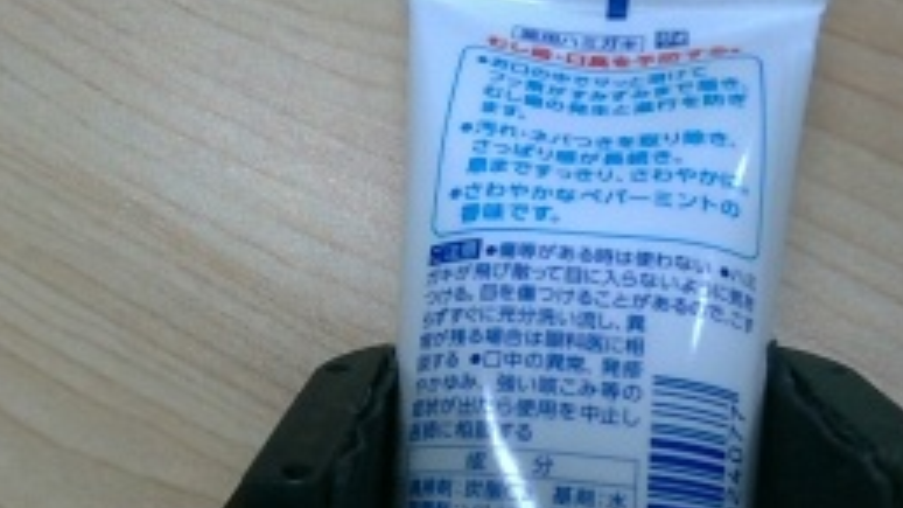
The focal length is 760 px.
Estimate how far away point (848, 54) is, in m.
0.117
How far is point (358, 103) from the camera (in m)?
0.121
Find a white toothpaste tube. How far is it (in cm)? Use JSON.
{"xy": [610, 75], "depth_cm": 10.5}
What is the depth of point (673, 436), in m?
0.085
